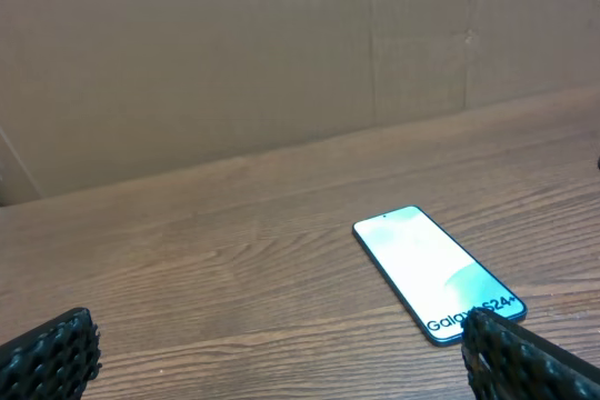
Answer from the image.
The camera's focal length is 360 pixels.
1. Where along the depth axis is the phone @ (430, 267), counting from the camera?
0.306 metres
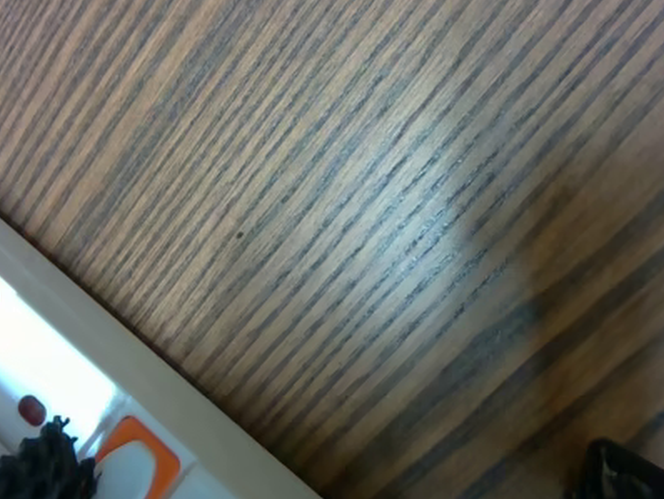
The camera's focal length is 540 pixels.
2. Where along the depth axis is the orange-framed switch @ (132, 473), counting from the camera?
0.104 metres
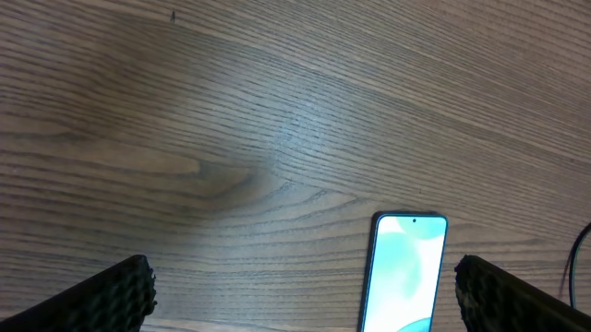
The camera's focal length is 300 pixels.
3. Where along the depth axis is the phone, counting from the camera?
0.268 metres
